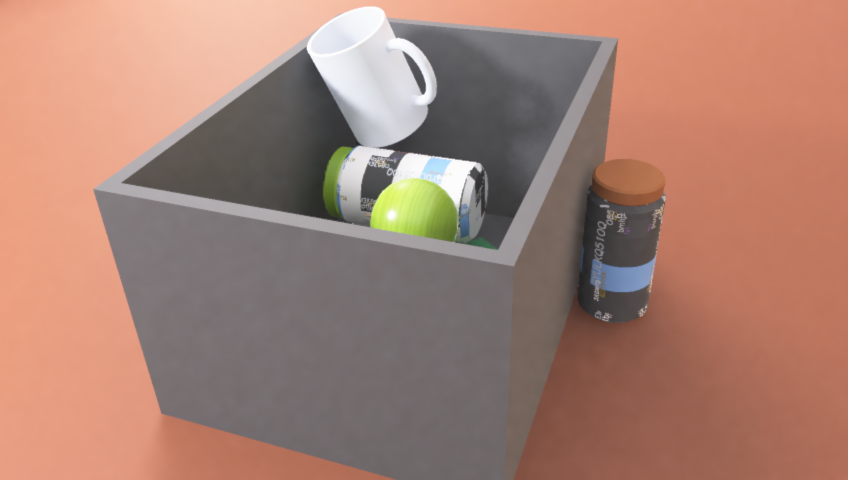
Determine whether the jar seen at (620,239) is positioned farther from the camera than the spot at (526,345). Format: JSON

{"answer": true}

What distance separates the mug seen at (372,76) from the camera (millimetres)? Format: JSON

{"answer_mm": 741}

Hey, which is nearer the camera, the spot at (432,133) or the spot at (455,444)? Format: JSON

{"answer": "spot at (455,444)"}

